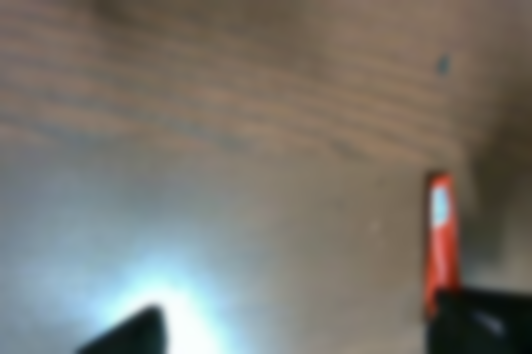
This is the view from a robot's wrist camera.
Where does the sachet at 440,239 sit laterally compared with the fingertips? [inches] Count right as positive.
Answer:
+5.0
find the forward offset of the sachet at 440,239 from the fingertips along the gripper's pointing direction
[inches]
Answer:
7.7
